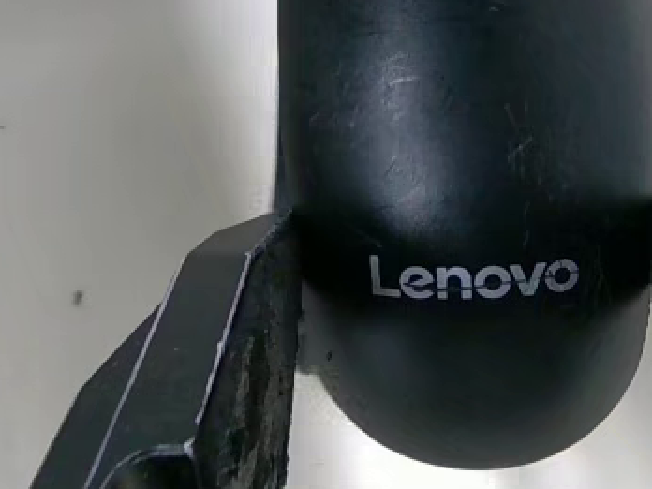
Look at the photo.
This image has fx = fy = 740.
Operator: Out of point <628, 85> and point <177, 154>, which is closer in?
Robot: point <628, 85>
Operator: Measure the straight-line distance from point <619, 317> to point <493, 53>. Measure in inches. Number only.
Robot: 1.5
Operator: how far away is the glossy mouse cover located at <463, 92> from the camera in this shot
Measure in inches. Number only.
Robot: 3.4
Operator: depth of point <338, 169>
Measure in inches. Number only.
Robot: 3.6
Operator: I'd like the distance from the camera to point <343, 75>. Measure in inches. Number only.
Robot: 3.6
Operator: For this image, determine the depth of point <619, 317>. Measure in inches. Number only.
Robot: 3.6
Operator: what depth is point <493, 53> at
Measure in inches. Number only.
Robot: 3.4
